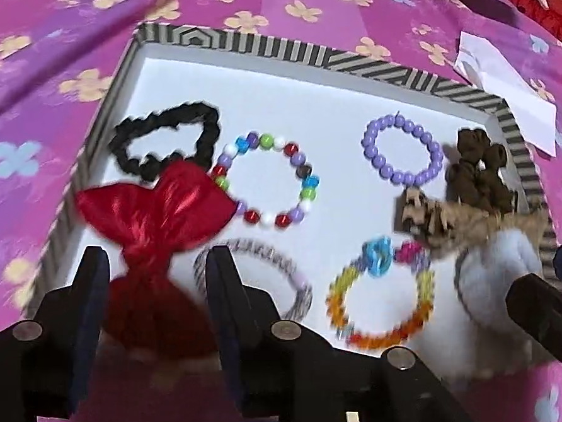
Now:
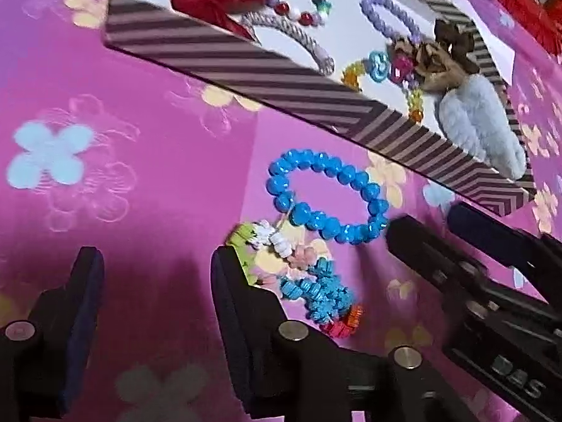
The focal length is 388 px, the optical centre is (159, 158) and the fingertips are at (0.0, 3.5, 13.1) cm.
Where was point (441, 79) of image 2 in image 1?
[460, 243]
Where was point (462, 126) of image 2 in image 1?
[484, 301]
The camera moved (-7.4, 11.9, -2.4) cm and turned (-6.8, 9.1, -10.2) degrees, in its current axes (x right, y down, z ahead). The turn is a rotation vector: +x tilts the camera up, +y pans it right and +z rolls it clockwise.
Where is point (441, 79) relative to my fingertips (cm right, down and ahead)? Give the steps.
In image 1: (460, 243)
Lens distortion: too large to triangulate
Depth by eye ≈ 23.6 cm
Right of the camera ≈ 21.6 cm
Down from the camera ≈ -6.1 cm
Offset = (right, down, depth) - fingertips = (21.6, -6.1, 23.6) - (0.0, 3.5, 13.1) = (21.6, -9.6, 10.5) cm
Is that point where the fingertips would close? no
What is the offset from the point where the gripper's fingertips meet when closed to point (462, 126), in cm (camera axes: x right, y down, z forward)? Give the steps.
In image 1: (484, 301)
Lens distortion: too large to triangulate
Depth by eye ≈ 22.3 cm
Right of the camera ≈ 22.5 cm
Down from the camera ≈ -2.3 cm
Offset = (right, down, depth) - fingertips = (22.5, -2.3, 22.3) - (0.0, 3.5, 13.1) = (22.5, -5.8, 9.2) cm
Is that point where the fingertips would close? no
